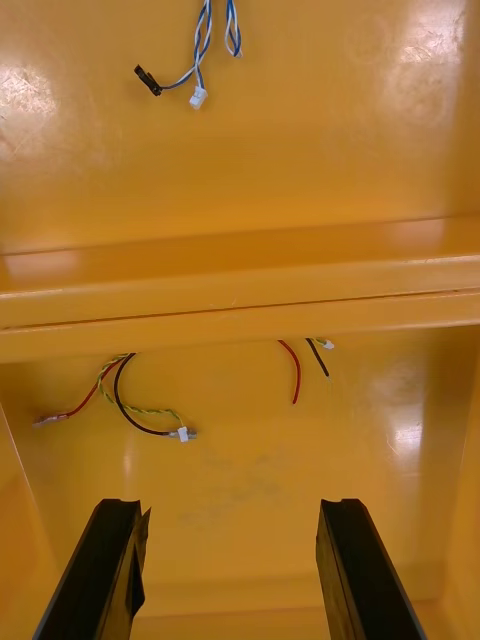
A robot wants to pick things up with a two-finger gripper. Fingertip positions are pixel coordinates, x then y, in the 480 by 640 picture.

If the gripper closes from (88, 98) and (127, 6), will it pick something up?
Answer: No

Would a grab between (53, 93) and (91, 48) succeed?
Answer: No

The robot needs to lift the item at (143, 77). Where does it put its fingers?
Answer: [[132, 106], [171, 60]]

